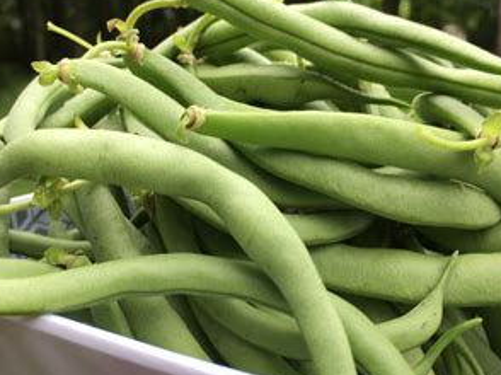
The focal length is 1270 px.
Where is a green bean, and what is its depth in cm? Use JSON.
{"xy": [200, 285], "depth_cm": 30.4}
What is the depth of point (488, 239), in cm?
32.9
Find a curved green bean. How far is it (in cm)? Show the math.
Position in the image: (210, 191)
Edges: (40, 130), (353, 365)
Size in the image = √((353 - 40)² + (365 - 130)²) = 391 px
Physical size ≈ 9.5 cm
Distance from the camera = focal length × physical size / size in the image = 1270 × 9.5 / 391 = 30.9 cm
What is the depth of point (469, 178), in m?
0.321
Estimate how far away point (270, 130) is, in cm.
32.0
